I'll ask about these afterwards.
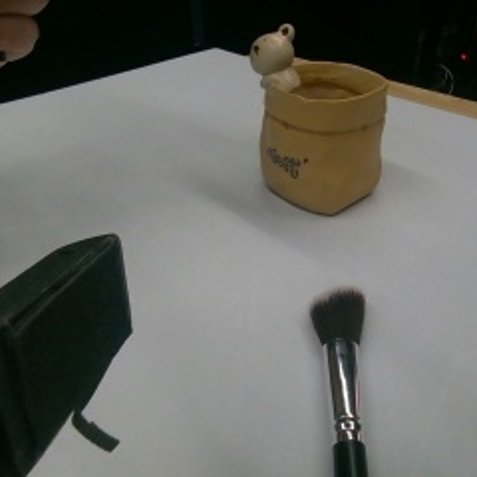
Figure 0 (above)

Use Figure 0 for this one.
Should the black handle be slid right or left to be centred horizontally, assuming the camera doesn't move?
left
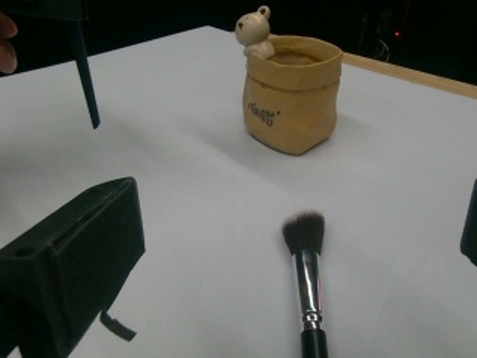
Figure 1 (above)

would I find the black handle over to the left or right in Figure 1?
right
